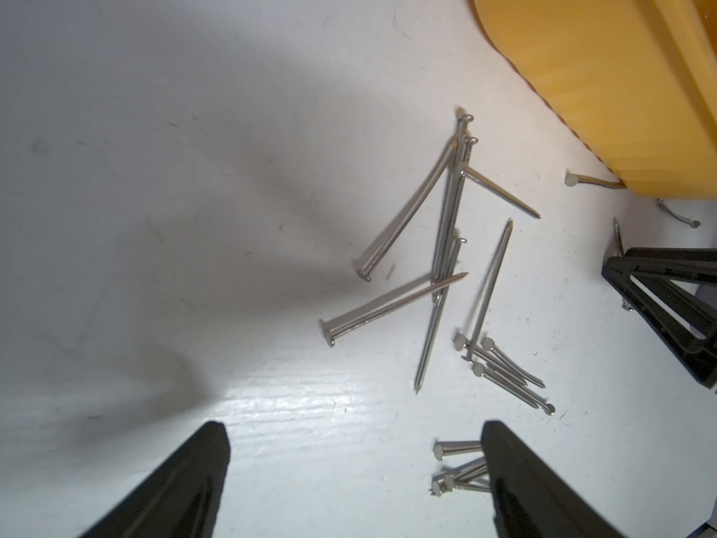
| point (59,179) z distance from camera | 8.0 cm |
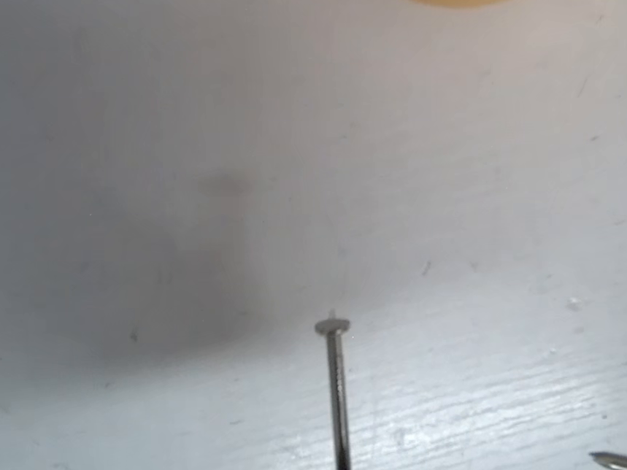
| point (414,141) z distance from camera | 13.0 cm |
